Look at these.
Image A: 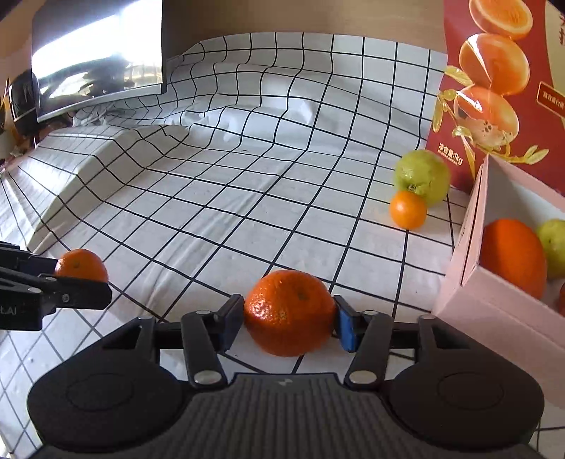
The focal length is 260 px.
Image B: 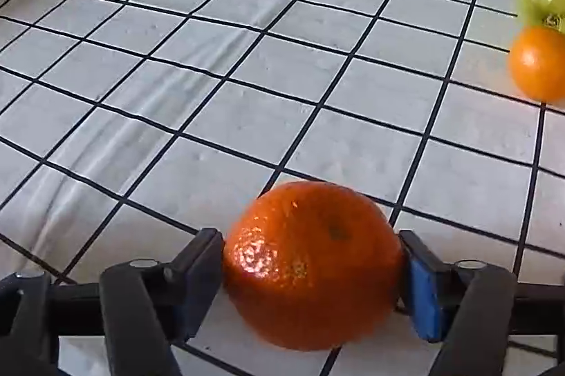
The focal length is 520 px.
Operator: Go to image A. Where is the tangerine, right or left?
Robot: right
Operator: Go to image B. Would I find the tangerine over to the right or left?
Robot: right
